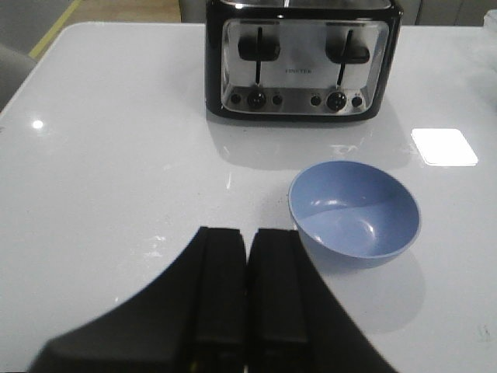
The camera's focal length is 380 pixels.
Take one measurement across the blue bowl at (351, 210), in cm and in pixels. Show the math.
Physical size ≈ 13.1 cm
Edges: (290, 190), (416, 233)
Apparent size = √((416 - 290)² + (233 - 190)²) = 133 px
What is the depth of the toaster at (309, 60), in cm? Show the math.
Physical size ≈ 25.0 cm
Edges: (205, 60), (391, 60)
Apparent size = 391 - 205 = 186 px
Distance = focal length × physical size / apparent size = 380 × 25.0 / 186 = 51.1 cm
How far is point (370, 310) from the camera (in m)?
0.371
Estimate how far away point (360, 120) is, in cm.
59.0
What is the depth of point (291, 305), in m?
0.080
